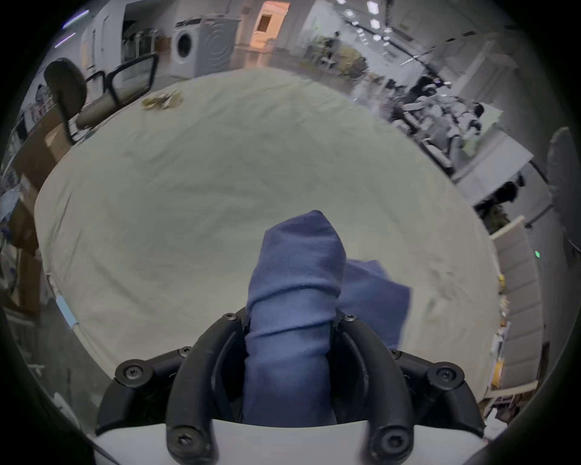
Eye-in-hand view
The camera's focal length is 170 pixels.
1. Distance of the surface at 211,192 from the lens? (Unit: cm)
20.3 cm.
2. What's the z-distance of the surface at 195,319 from the camera? (Unit: cm)
14.0 cm.
3. Tell me how far into the scene the surface at 344,166 sits, measured from the camera. (Unit: cm)
30.9 cm.
4. Distance from camera to the surface at 276,167: does it exceed 33 cm?
No.
